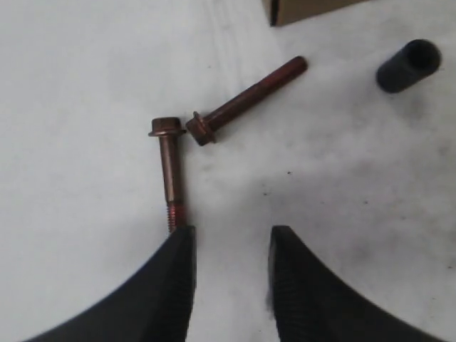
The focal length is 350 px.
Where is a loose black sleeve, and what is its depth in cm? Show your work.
Pixel: (408, 66)
Endpoints: (379, 87), (436, 47)
Apparent span = √((436 - 379)² + (87 - 47)²) = 70 px
True span ≈ 3.4 cm
Depth = focal length × true span / apparent span = 350 × 3.4 / 70 = 17.0 cm
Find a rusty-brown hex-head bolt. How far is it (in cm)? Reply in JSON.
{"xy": [169, 178], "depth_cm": 18.6}
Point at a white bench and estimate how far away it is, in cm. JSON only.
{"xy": [86, 85], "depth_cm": 20.4}
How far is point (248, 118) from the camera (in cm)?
19.6
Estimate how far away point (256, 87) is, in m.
0.188
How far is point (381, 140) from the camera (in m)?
0.190
